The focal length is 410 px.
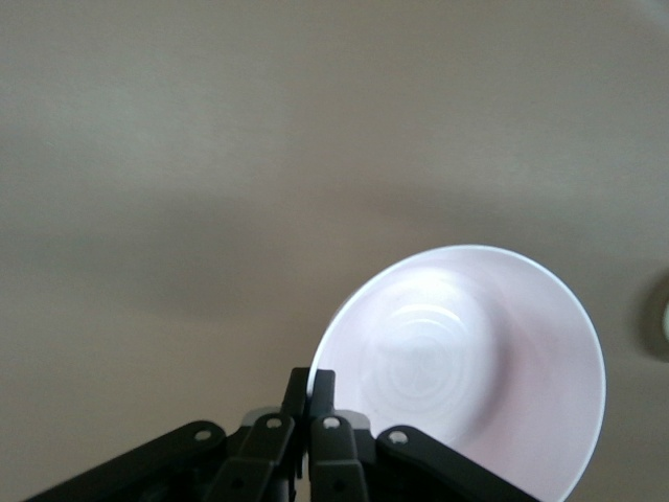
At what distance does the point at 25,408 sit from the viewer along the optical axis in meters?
0.43

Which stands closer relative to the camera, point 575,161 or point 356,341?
point 356,341

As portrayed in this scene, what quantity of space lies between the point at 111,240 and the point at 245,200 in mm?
140

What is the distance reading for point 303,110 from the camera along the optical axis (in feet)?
1.27

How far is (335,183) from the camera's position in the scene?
15.96 inches

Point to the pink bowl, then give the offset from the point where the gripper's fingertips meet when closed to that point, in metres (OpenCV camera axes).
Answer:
(470, 366), offset (0.074, -0.009, 0.028)

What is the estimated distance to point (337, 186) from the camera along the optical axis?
406 millimetres

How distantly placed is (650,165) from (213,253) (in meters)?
0.47

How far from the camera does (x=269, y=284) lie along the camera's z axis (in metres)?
0.42

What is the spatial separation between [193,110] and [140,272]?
0.17 meters

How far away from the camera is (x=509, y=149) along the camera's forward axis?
1.341ft

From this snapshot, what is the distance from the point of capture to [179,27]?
14.38 inches

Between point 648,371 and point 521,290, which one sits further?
point 648,371

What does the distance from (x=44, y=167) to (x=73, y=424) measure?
27.6 centimetres

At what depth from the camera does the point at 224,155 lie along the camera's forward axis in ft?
1.29

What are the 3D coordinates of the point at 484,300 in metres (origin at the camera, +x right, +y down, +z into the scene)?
(0.065, 0.020, 0.180)

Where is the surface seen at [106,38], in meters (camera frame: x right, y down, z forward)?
(-0.210, -0.197, 0.363)

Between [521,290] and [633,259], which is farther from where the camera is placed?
[633,259]
